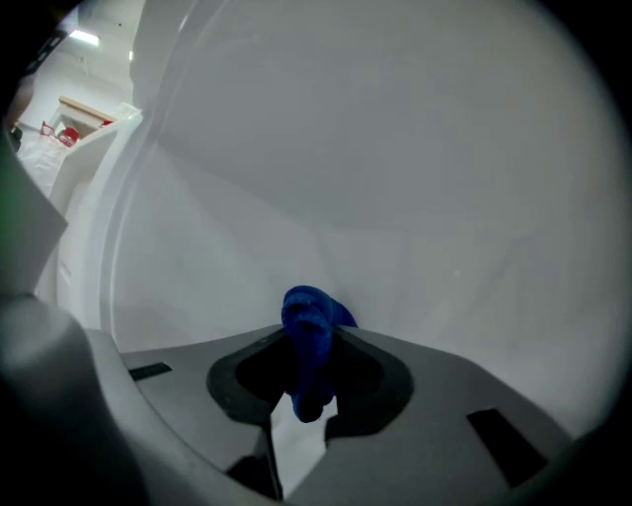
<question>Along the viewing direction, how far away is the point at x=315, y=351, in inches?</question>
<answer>3.4 inches</answer>
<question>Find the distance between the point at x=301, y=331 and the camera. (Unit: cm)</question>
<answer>8.8 centimeters</answer>
